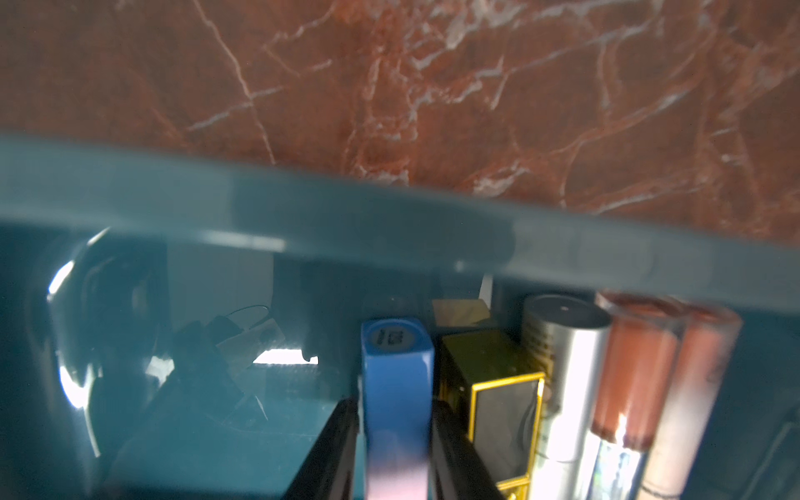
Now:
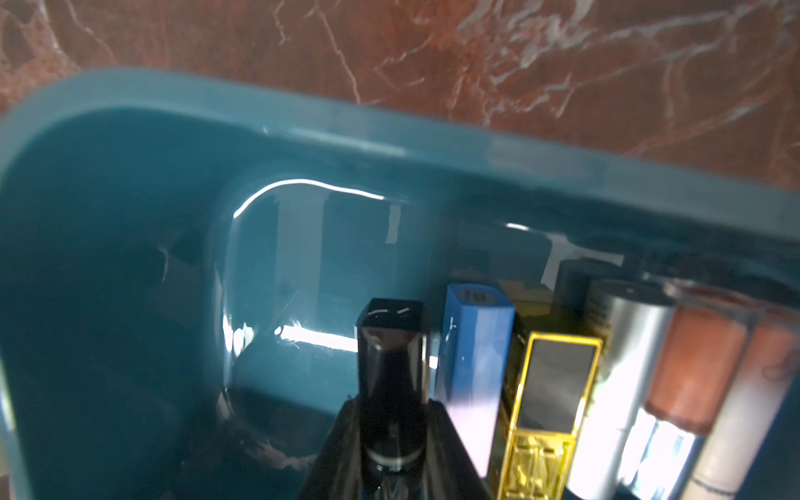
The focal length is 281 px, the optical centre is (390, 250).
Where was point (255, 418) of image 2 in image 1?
out of view
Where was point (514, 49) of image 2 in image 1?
[437, 25]
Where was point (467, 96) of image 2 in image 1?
[387, 84]
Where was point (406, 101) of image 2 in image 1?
[311, 90]
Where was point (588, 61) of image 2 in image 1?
[521, 43]
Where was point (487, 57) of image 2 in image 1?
[406, 34]
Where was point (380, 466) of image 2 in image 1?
out of view
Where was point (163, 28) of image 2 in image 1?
out of view
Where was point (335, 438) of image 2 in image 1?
on the gripper
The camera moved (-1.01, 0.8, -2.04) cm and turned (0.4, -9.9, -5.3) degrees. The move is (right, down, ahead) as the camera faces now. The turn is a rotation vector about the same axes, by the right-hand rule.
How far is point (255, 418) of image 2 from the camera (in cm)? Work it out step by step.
Same point in image 1: out of view, so can't triangulate
Estimated depth ~ 14.3 cm
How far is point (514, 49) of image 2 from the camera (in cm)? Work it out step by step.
Same point in image 1: (437, 25)
Lens distortion: small, but non-square pixels can throw off triangulation
Estimated depth ~ 9.3 cm
